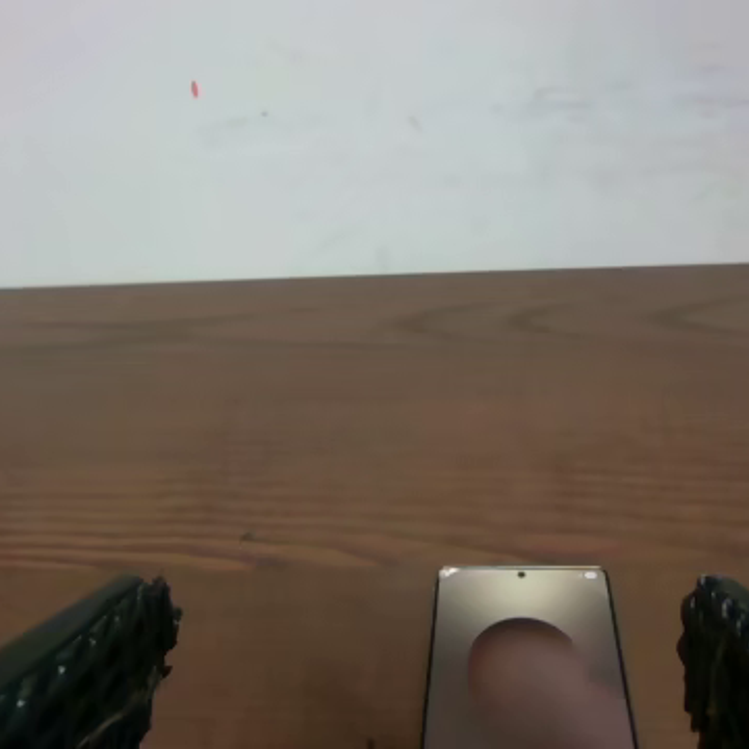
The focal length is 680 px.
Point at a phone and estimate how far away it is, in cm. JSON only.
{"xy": [527, 673], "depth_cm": 26.0}
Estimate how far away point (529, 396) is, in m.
0.439
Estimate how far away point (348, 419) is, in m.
0.425
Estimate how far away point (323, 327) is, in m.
0.534
